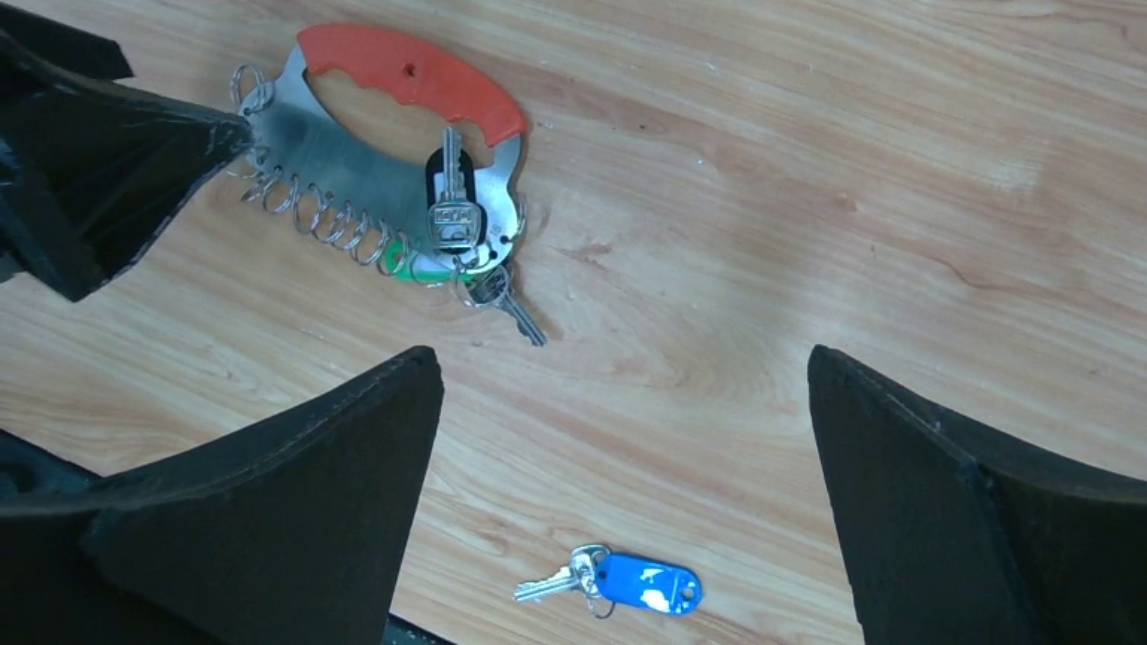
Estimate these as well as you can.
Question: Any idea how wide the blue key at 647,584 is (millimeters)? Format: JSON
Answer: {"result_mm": 22}

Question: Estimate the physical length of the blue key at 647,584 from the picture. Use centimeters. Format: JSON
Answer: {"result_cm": 4.9}

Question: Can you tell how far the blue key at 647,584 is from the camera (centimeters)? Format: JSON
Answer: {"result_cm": 28.8}

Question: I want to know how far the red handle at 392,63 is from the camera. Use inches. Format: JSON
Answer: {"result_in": 11.5}

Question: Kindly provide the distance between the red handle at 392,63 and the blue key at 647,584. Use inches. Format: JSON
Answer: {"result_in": 10.4}

